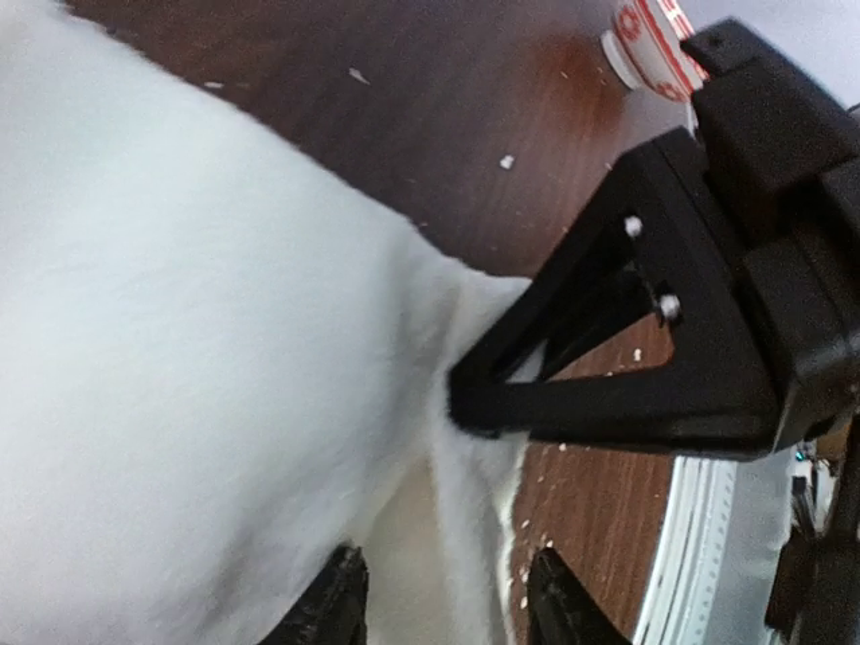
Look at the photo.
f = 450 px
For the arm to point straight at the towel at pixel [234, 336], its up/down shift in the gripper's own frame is five centimetres up.
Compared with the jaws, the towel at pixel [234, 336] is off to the left.
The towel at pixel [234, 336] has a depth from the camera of ten centimetres.
